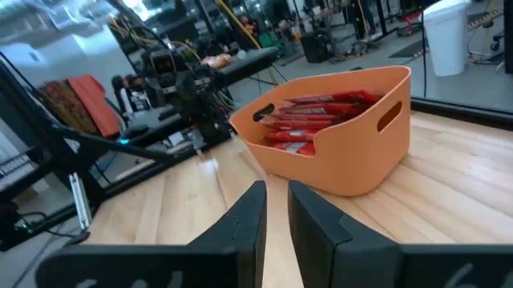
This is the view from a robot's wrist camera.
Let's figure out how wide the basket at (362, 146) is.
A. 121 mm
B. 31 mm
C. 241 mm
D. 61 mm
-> C. 241 mm
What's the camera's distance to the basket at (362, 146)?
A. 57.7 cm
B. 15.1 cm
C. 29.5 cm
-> C. 29.5 cm
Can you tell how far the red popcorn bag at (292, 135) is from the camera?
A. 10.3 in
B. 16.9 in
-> B. 16.9 in
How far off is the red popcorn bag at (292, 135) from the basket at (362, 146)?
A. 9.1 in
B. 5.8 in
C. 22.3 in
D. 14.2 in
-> B. 5.8 in
